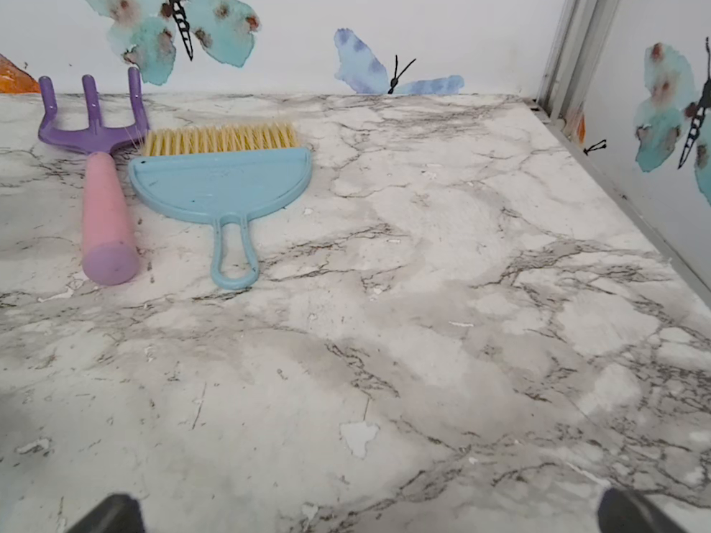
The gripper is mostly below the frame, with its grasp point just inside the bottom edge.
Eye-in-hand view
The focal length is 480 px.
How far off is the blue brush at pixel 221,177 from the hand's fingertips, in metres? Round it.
0.26 m

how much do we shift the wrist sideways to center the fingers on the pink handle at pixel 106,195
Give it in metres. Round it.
left 0.15 m

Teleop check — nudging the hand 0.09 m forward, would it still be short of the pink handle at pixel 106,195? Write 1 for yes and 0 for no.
1

